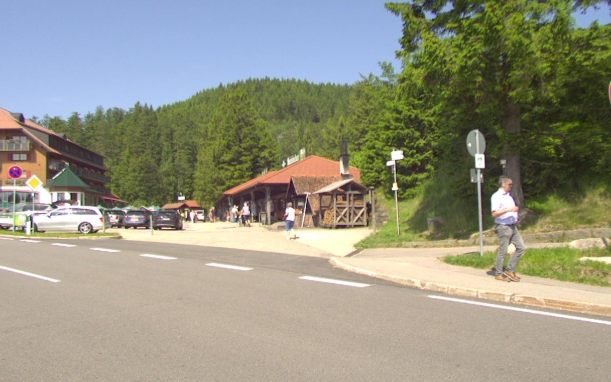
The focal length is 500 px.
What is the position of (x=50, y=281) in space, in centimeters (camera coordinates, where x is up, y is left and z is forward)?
(-164, 477, 920)

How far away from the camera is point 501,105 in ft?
50.3

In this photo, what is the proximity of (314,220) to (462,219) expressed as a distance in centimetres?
1798

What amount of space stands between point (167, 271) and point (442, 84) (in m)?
8.52

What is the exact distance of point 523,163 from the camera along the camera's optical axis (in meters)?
16.2

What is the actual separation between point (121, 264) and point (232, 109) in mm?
69432

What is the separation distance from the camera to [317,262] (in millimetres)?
12560

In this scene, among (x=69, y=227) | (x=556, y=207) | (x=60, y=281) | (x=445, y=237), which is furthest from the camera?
(x=69, y=227)

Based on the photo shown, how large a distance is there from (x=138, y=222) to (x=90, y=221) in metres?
10.1

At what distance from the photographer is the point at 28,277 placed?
977cm

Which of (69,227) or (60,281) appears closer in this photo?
(60,281)

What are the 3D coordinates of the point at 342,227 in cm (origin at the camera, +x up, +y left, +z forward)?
(-223, -229, 3112)

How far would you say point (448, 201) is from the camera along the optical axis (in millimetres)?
22326

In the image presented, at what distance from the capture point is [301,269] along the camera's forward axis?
10.9 metres

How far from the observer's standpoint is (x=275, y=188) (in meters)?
40.0

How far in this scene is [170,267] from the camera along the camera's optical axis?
441 inches

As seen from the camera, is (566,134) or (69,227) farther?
(69,227)

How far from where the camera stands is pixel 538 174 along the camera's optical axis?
52.5ft

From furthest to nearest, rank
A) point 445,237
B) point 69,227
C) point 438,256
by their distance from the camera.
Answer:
point 69,227 > point 445,237 > point 438,256

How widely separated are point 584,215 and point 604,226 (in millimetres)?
699

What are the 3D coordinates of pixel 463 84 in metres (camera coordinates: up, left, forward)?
(2.73, -4.14, 13.36)

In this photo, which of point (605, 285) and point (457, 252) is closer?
point (605, 285)

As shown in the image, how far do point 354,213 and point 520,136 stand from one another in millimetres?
15617
